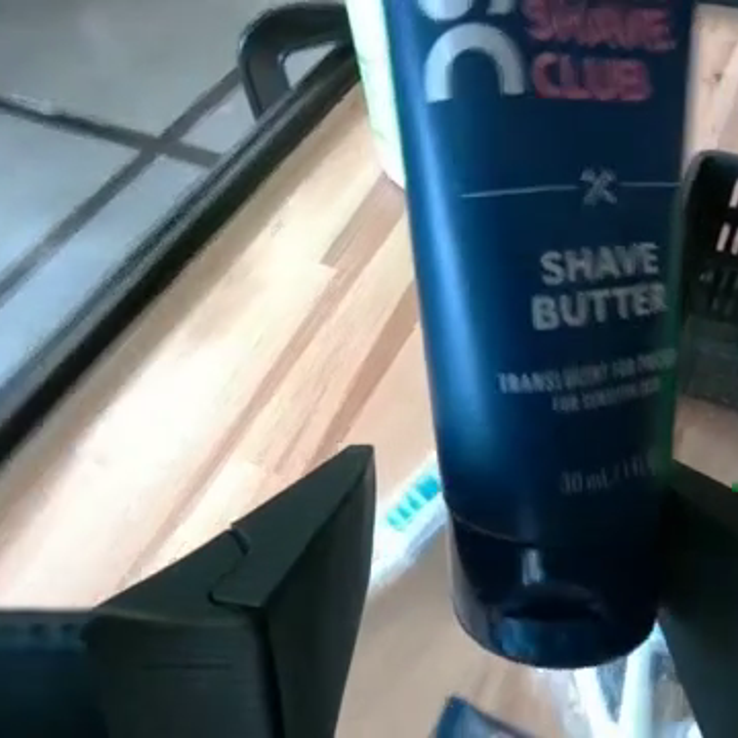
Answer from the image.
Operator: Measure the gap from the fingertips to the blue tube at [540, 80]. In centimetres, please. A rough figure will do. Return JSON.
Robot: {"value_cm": 7}
